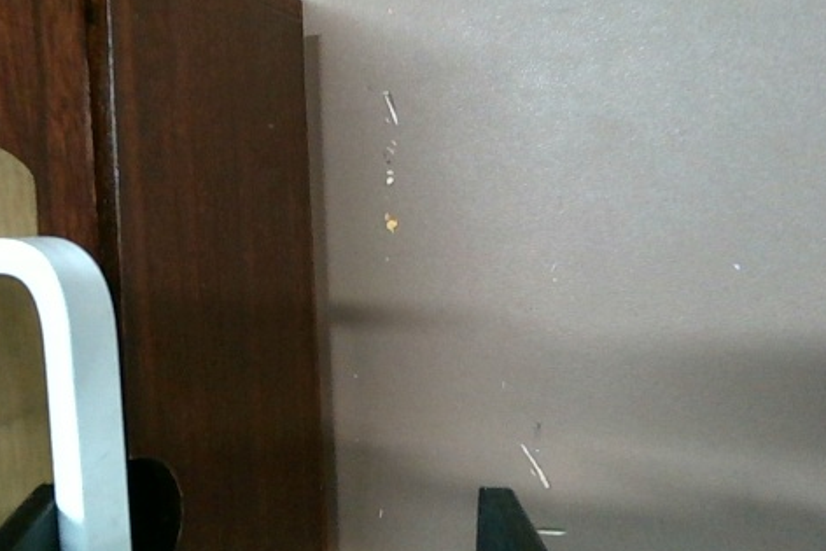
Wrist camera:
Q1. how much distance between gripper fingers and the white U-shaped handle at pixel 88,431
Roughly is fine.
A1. 2 inches

